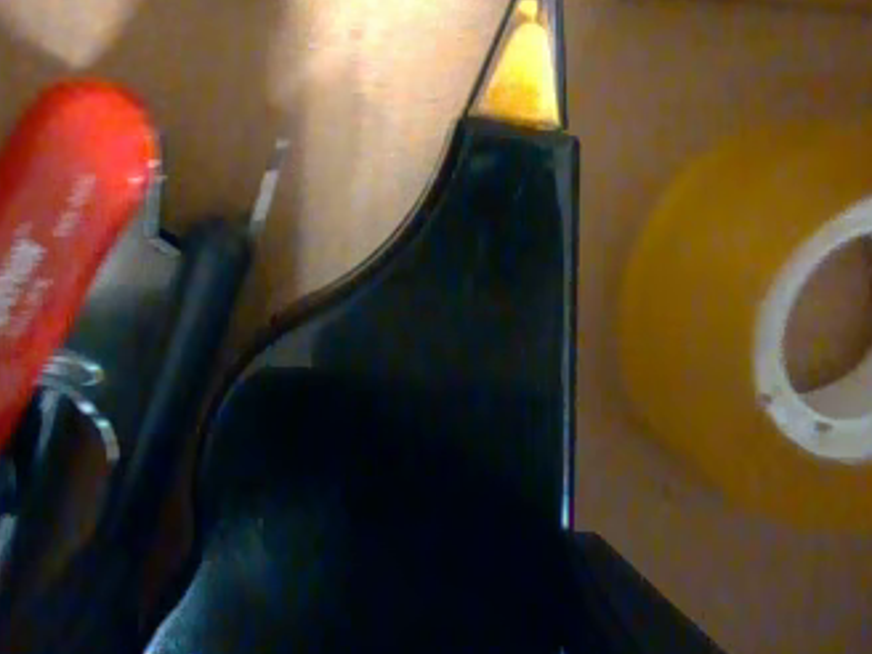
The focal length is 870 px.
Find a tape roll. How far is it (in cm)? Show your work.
Position in the image: (844, 455)
Endpoints: (845, 123), (845, 527)
Span in pixels = 527 - 123 = 404 px
Actual span ≈ 5.5 cm
Distance = focal length * actual span / span in pixels = 870 * 5.5 / 404 = 11.8 cm
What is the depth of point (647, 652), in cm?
6.8
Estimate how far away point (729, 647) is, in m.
0.140
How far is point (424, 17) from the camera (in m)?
0.117
